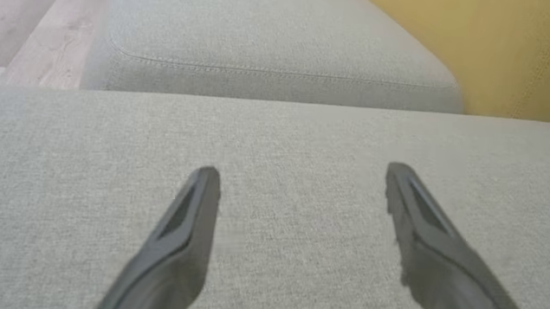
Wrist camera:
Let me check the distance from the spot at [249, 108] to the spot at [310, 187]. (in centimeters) 13.0 centimeters
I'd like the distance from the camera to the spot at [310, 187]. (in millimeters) 278 millimeters
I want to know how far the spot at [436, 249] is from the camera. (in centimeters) 7.5 centimeters
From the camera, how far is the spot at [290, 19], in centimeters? 63.9 centimeters
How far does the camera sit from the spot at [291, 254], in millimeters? 227 millimeters
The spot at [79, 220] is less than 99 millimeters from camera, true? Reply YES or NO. NO
